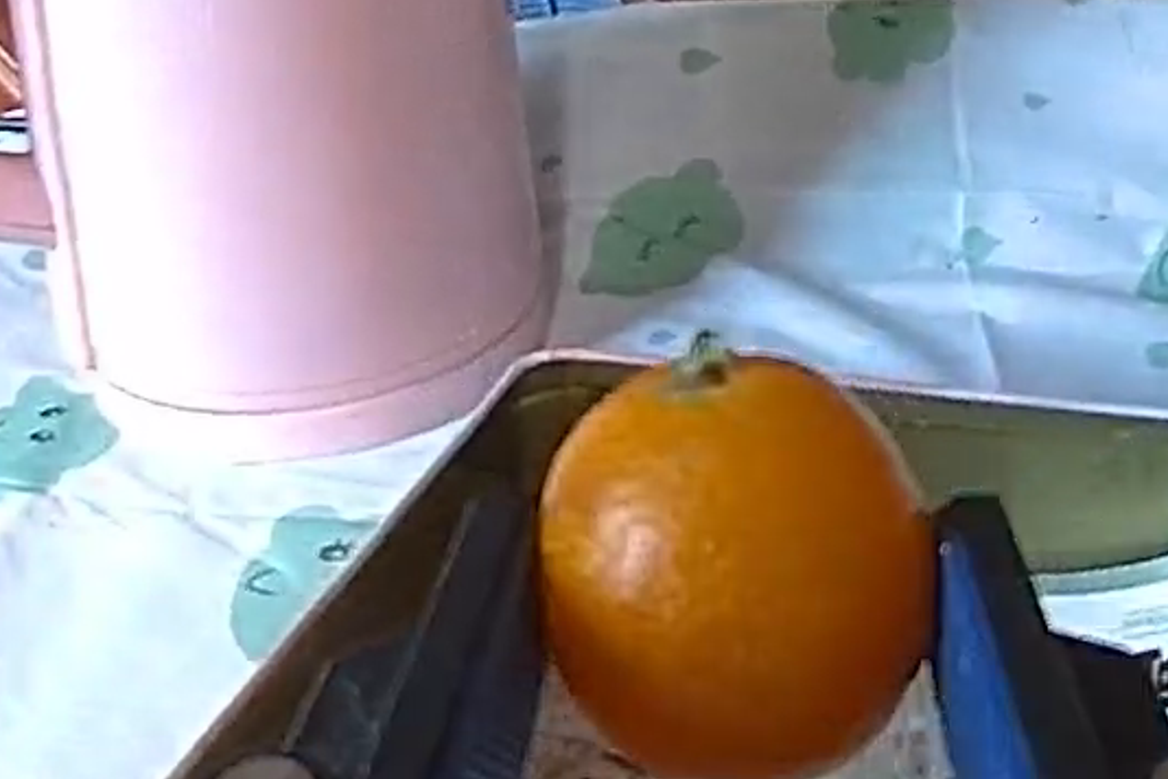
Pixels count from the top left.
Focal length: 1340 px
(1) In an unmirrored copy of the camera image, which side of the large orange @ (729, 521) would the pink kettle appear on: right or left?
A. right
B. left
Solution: B
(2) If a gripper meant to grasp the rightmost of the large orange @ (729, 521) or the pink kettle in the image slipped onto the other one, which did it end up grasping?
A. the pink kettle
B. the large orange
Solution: A
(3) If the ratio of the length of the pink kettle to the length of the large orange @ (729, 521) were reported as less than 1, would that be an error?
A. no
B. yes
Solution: B
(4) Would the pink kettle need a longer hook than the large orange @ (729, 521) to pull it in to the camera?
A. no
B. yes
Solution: B
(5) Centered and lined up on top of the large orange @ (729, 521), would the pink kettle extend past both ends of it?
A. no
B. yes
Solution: B
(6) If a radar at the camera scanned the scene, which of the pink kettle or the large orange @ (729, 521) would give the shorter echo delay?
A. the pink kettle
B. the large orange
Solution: B
